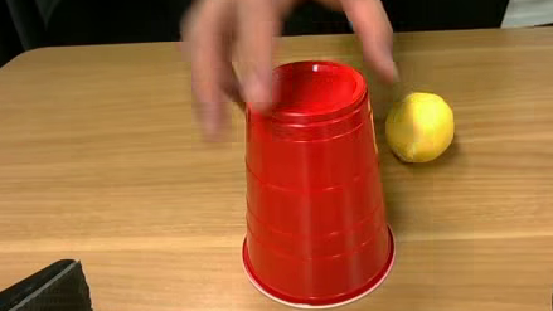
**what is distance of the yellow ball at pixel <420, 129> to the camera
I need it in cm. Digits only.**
35.5

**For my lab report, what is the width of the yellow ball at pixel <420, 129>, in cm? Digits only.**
5.2

